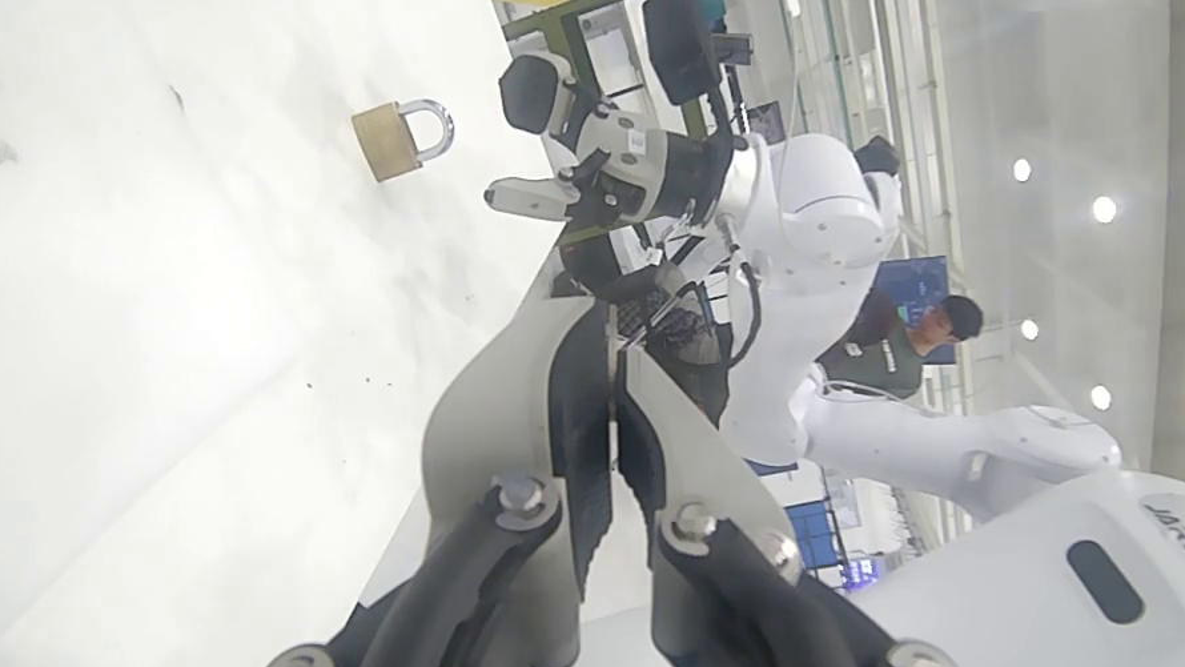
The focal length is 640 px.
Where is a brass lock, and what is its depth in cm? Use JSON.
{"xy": [384, 129], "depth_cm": 41.2}
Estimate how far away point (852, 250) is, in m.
0.429
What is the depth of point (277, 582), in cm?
27.2
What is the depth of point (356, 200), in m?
0.400
